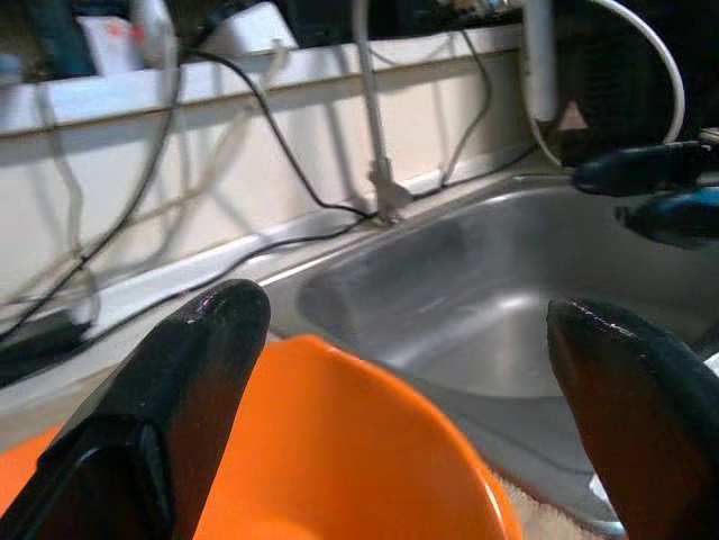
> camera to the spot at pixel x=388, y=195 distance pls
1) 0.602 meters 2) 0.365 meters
1
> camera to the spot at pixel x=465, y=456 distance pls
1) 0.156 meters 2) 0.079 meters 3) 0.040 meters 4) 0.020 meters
1
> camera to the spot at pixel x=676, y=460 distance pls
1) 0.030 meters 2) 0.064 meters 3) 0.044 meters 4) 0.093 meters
2
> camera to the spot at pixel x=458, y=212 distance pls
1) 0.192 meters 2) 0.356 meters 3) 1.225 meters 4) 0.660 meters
4
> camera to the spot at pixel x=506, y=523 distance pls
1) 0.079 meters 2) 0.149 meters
2
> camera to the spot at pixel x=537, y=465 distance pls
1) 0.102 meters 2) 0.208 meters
2
